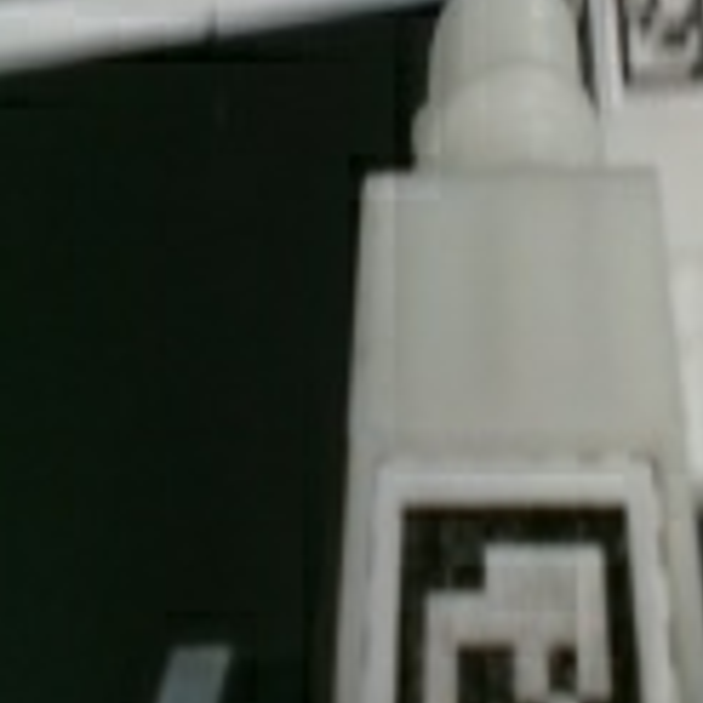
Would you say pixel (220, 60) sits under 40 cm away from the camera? yep
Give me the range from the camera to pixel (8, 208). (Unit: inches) Looks like 8.5 in.
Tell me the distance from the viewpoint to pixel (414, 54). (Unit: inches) I'd say 8.6 in.
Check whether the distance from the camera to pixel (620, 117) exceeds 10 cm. yep
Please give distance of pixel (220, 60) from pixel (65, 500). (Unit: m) roughly 0.066 m
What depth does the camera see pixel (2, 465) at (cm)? Looks like 20.4 cm.
